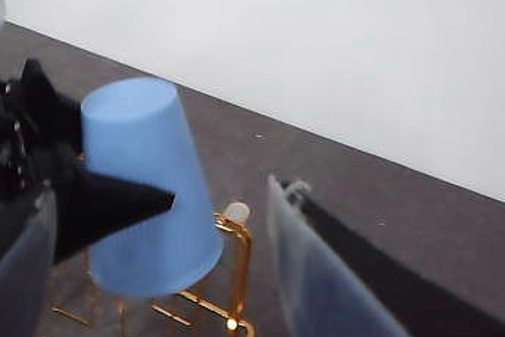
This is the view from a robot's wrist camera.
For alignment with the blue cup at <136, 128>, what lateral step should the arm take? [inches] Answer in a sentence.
The left/right displacement of the blue cup at <136, 128> relative to the tool tip is 0.8 inches left.

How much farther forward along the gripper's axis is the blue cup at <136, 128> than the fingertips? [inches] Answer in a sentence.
The remaining forward travel before the fingers are even with the blue cup at <136, 128> is 7.6 inches.

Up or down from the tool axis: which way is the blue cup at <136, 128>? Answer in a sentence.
For pointing at the blue cup at <136, 128>, the required vertical shift in gripper coordinates is down.

